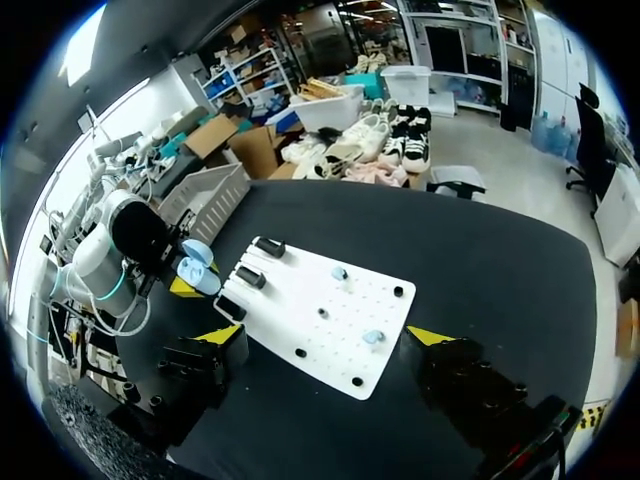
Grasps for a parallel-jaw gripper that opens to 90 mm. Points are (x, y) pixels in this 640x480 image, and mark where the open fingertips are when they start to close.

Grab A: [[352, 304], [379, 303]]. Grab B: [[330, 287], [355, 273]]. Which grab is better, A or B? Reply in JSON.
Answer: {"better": "B", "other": "misses"}

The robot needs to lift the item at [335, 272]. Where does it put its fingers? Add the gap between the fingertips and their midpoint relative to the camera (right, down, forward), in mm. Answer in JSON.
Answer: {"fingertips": [[329, 279], [354, 279]], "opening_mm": 34, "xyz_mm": [23, 38, 282]}

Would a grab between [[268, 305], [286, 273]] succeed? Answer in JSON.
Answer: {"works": false, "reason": "misses"}

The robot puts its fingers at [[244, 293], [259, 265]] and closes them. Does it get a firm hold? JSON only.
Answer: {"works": true}

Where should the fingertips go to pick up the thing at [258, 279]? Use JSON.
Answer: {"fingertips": [[248, 291], [261, 270]]}

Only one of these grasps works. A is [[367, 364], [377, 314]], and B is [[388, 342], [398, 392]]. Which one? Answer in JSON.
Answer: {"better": "A", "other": "finger_hits_object"}

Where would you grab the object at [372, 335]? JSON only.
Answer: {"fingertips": [[368, 327], [382, 352]]}

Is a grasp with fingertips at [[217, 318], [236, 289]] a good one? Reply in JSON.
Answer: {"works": true}

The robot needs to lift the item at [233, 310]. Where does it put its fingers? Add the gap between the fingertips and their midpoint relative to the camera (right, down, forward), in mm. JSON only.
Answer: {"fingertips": [[227, 320], [240, 298]], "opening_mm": 43, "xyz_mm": [-146, 95, 310]}

